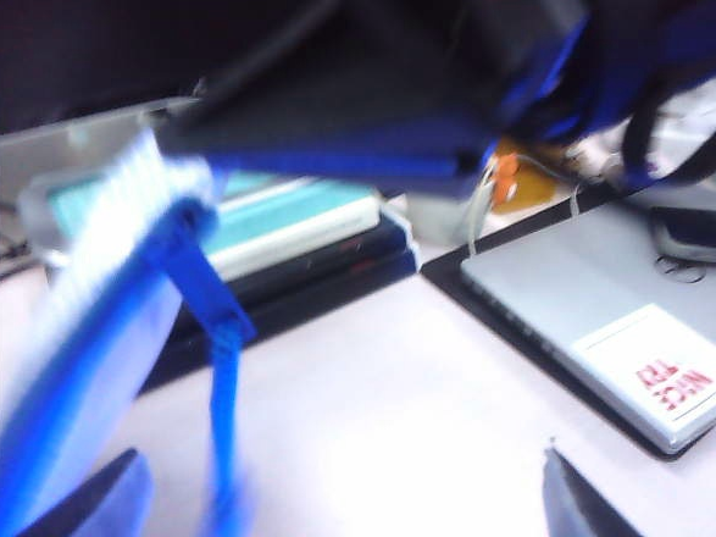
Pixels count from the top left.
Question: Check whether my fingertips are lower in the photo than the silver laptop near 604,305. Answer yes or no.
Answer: yes

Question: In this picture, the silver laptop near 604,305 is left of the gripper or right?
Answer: right

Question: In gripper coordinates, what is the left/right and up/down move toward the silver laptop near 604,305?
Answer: right 177 mm and down 183 mm

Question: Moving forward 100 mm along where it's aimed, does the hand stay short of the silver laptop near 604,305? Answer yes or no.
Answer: yes

